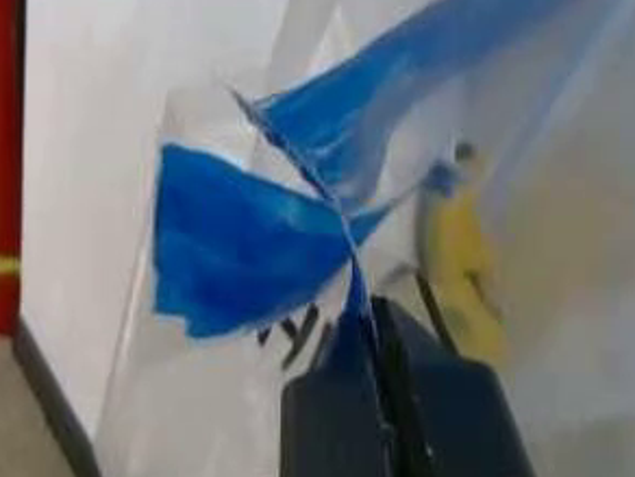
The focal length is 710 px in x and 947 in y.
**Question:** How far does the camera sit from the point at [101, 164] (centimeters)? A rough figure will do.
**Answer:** 73cm.

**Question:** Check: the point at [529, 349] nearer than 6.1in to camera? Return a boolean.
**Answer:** False

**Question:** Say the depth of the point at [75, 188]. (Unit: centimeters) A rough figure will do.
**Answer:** 80cm.

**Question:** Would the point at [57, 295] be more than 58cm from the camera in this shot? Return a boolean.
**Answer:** True

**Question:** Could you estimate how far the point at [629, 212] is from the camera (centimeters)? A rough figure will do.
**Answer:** 28cm.

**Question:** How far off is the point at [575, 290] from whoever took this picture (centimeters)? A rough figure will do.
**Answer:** 30cm.

